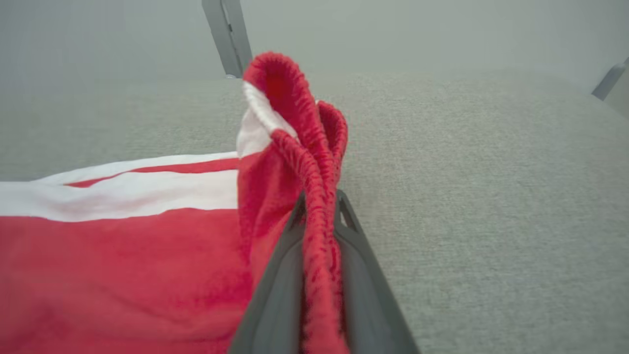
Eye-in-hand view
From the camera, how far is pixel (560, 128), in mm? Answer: about 208 millimeters
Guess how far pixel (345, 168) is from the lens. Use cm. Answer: about 17.9 centimeters
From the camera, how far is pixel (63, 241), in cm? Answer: about 14.0 centimeters
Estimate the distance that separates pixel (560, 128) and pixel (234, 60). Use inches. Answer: about 22.8 inches
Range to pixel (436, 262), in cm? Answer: about 13.3 centimeters
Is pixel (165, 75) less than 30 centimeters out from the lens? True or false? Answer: false
